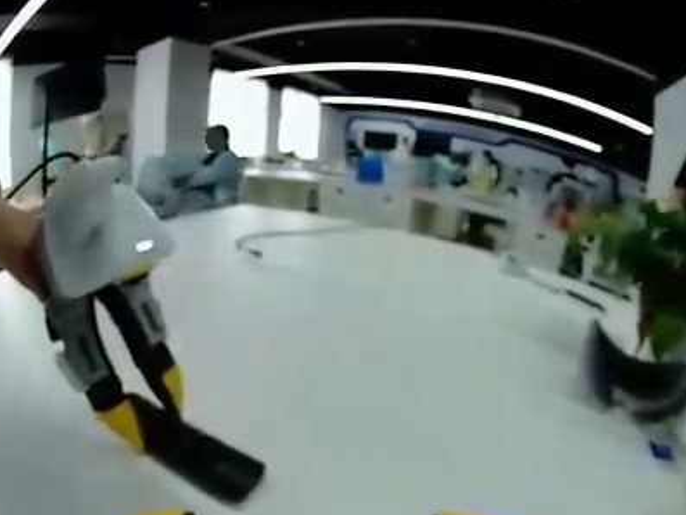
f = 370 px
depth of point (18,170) 2.35m
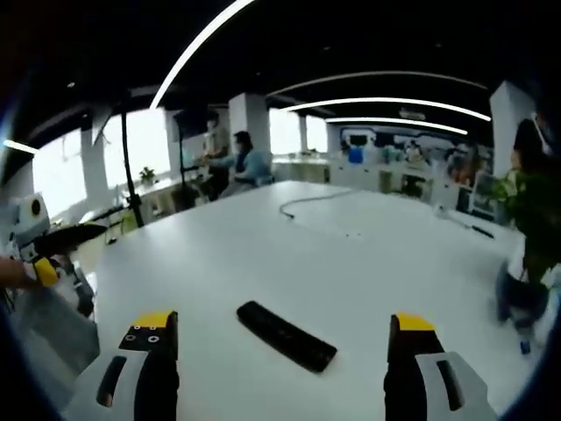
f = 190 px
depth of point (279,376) 0.16m
